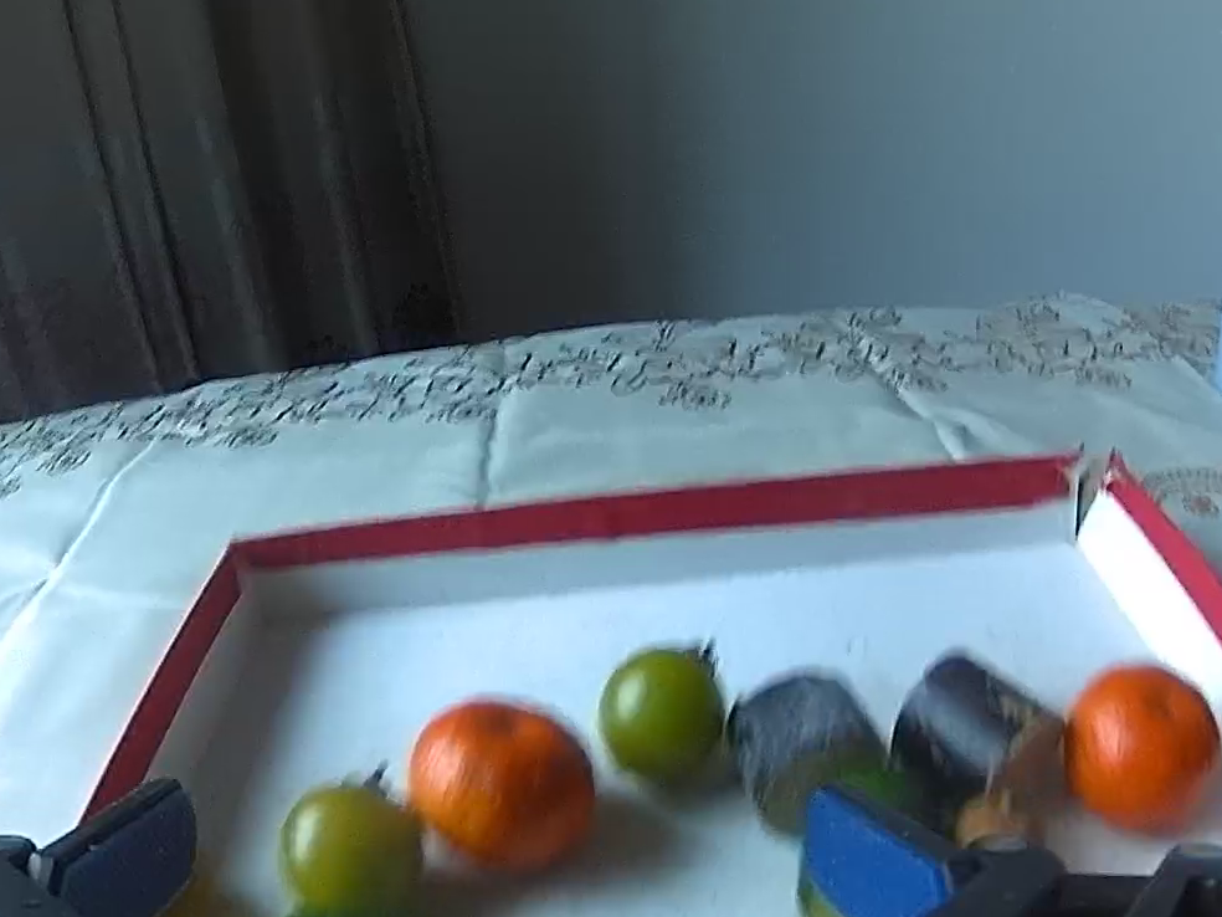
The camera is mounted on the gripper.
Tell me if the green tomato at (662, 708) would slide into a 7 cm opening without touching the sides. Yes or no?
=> yes
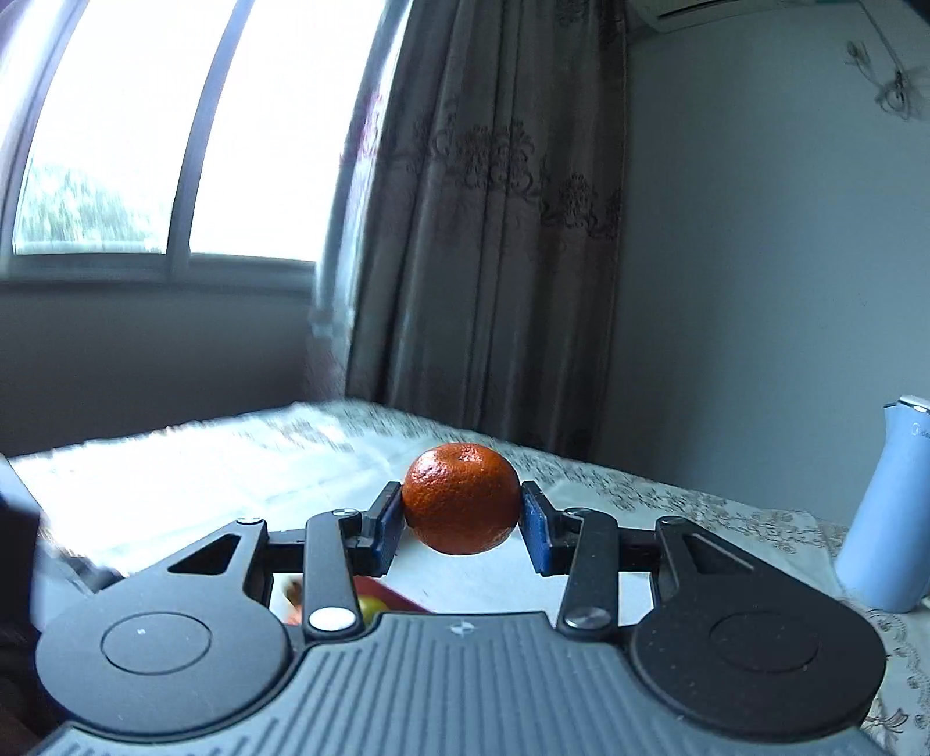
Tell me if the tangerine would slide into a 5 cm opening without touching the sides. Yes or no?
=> yes
